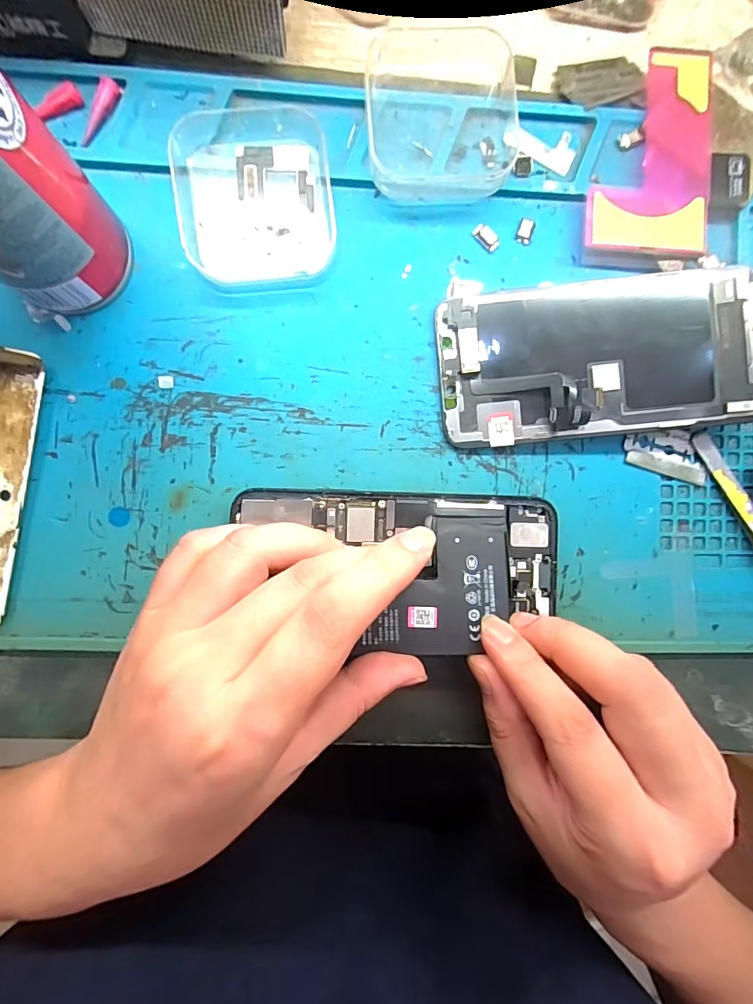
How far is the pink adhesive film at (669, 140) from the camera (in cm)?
20.0
